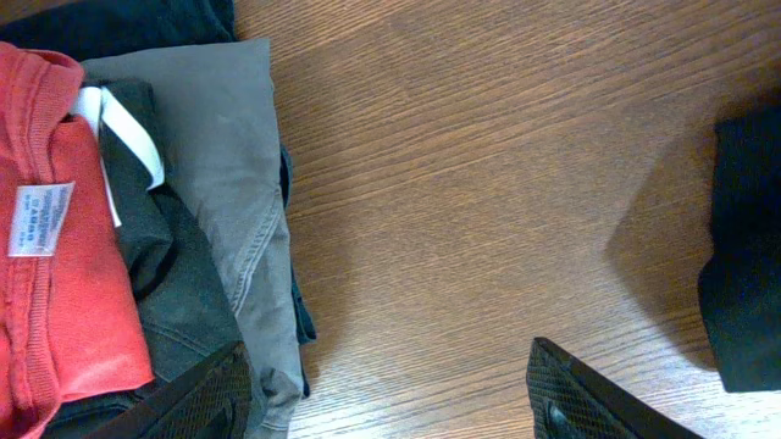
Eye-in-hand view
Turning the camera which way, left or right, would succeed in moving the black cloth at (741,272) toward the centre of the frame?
right
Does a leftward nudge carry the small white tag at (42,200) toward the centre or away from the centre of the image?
away from the centre
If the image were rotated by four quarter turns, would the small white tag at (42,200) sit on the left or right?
left
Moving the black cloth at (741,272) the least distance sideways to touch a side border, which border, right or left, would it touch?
right
